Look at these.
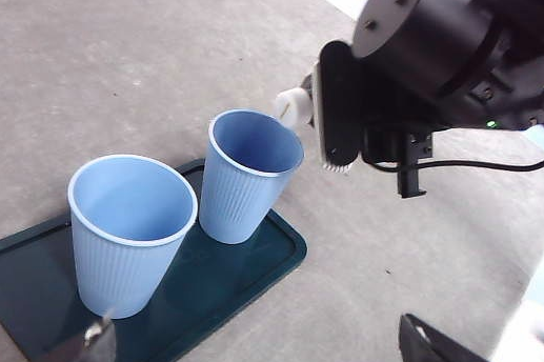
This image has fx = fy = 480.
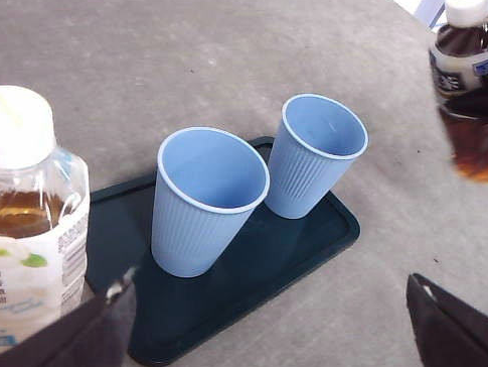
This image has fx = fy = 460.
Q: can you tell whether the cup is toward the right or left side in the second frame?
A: Right.
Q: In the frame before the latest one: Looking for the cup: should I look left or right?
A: Left.
